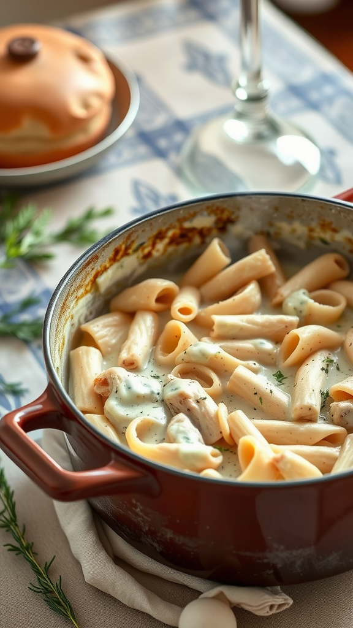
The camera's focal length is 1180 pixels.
the wine glass base at (248, 159) observed depth (mm) ... 733
lens-to-point at (193, 511) distance (mm) ... 495
measured depth of the penne pasta piece at (300, 433) (mm) ... 556
the penne pasta piece at (300, 433) ↔ the wine glass base at (248, 159) distance (mm) ... 234
